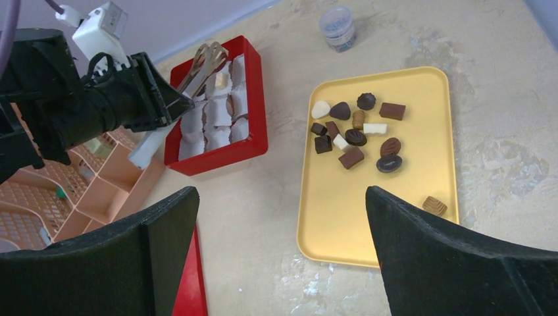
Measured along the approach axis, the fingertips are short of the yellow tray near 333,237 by ninety-nine millimetres.
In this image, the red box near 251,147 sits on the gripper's left.
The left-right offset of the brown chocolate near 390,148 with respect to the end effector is one hundred fifty-nine millimetres to the right.
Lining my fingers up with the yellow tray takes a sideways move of seventy-six millimetres to the right.
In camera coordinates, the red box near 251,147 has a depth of five hundred seven millimetres.
